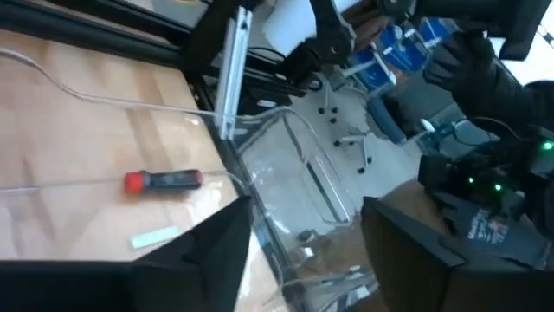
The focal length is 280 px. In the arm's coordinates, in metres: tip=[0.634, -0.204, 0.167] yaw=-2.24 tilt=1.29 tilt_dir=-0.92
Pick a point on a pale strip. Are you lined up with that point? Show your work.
Pale strip: pixel (157, 236)
Where the gripper would land if lowered vertically: below the picture
Error right in the picture: about -0.010 m
Error up in the picture: about 0.062 m
Picture right, in the arm's axes = (cos(yaw), sin(yaw)) = (cos(-2.24), sin(-2.24)) = (-0.620, -0.784)
Picture up, in the arm's axes = (-sin(yaw), cos(yaw)) = (0.784, -0.620)
Move = error right * picture right + error up * picture up = -0.010 * (-0.620, -0.784) + 0.062 * (0.784, -0.620) = (0.055, -0.031) m
Target = tip + move = (0.634, -0.204) + (0.055, -0.031) = (0.689, -0.235) m
Length of the move = sqrt(0.055^2 + (-0.031)^2) = 0.063 m
Lined up (within 0.02 m)? 0.063 >= 0.02, so no
